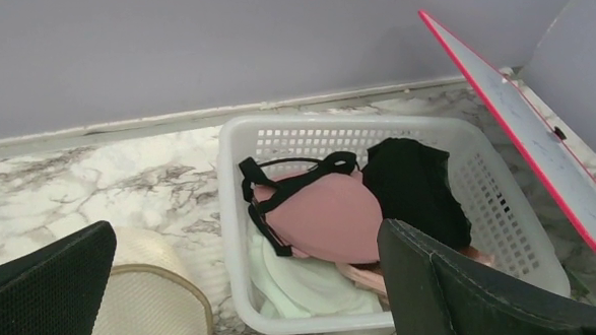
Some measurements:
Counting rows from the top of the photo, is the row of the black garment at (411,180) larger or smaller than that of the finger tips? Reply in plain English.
The row number is smaller for the black garment at (411,180).
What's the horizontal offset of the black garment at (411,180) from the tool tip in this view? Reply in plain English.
It's 17.7 cm right.
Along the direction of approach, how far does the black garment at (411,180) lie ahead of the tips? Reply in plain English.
23.8 cm more.
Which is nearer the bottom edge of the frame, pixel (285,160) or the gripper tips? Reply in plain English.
The gripper tips are nearer the bottom of the frame than pixel (285,160).
